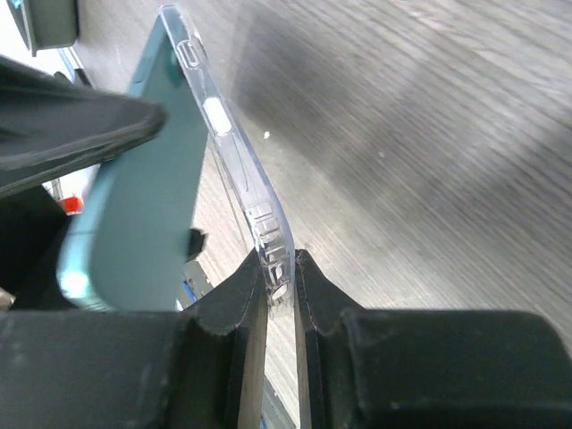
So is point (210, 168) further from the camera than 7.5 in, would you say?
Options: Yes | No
Yes
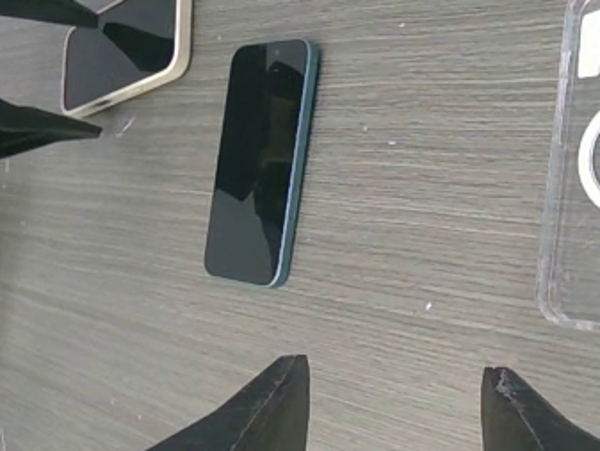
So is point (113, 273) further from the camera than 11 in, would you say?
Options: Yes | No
Yes
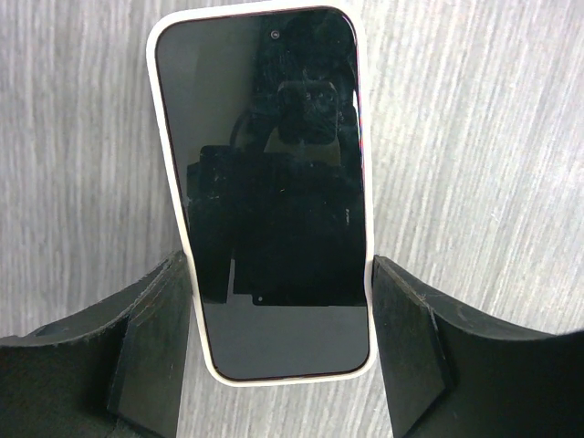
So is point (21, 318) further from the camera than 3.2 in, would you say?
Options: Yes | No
Yes
